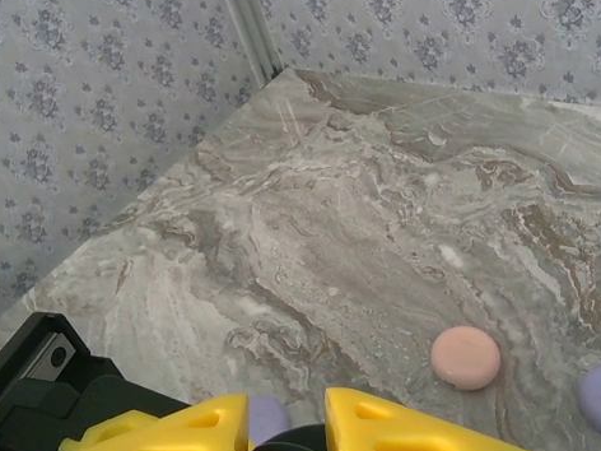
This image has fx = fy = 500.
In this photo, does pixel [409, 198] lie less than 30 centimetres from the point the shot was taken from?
nope

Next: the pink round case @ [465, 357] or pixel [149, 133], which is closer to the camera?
pink round case @ [465, 357]

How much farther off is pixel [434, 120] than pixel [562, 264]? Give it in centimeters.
19.3

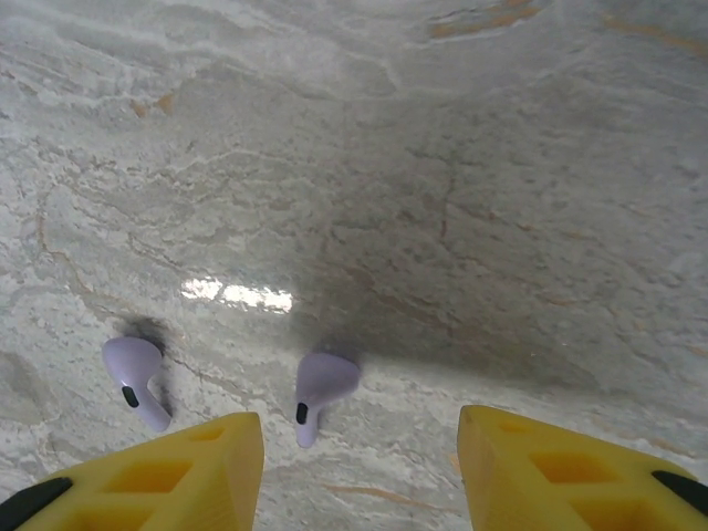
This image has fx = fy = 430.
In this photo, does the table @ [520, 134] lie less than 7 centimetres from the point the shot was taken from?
nope

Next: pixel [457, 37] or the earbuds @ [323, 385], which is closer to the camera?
pixel [457, 37]

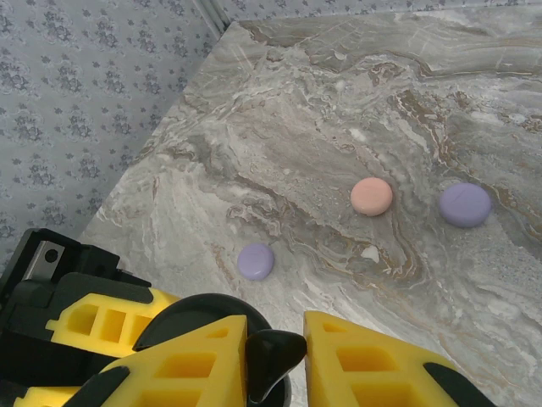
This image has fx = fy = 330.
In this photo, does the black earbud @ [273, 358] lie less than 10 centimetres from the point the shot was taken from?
yep

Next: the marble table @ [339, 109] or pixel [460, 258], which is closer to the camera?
pixel [460, 258]

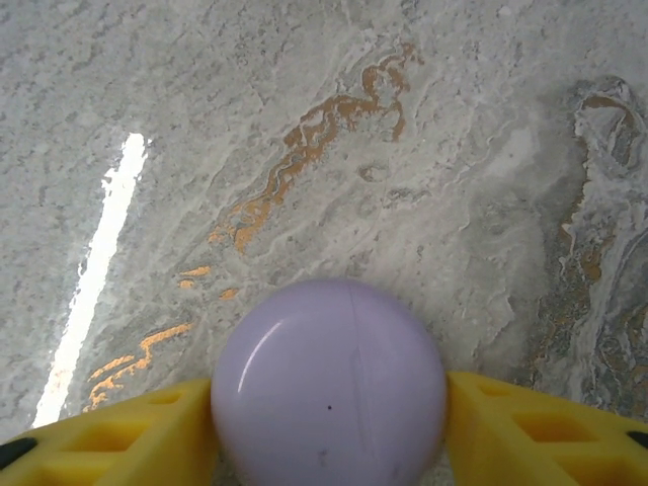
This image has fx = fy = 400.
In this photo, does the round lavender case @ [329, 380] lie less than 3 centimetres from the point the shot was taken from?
nope

